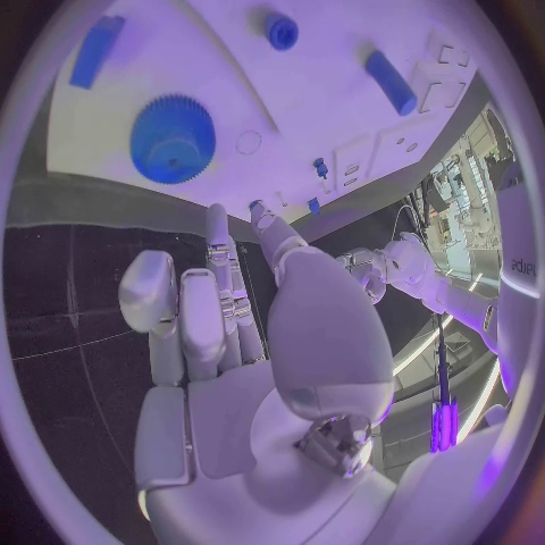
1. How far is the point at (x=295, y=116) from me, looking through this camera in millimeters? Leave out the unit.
95
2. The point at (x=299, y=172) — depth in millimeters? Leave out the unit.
183
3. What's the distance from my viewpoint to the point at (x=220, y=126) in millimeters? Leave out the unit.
93
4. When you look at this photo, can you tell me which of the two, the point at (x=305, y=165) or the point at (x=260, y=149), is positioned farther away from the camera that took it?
point at (x=305, y=165)
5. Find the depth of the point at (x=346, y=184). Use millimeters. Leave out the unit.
237
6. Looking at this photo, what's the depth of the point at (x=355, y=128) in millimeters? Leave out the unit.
124
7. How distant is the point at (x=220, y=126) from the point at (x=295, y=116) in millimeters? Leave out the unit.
58
